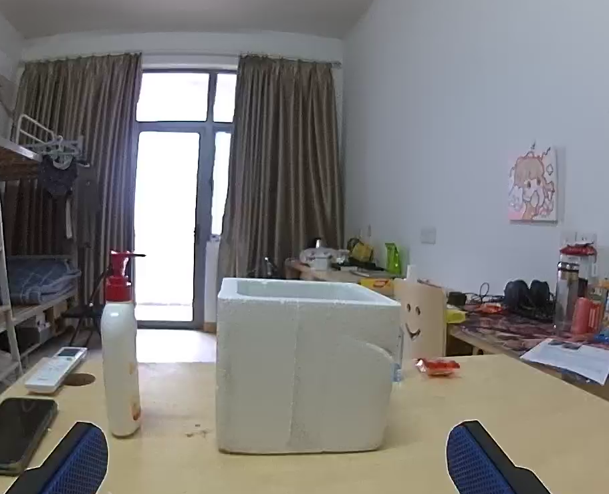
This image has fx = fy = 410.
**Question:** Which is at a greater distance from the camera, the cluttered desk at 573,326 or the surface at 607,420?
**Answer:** cluttered desk at 573,326

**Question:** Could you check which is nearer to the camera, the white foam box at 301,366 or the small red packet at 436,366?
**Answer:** white foam box

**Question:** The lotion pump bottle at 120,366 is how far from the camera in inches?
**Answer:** 15.1

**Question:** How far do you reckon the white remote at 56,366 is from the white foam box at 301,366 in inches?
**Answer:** 15.7

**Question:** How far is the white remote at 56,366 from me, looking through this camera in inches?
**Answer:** 20.4

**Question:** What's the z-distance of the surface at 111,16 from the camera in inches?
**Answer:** 129.2

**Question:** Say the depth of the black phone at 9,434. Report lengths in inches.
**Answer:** 12.5

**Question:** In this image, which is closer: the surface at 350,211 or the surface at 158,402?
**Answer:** surface at 158,402

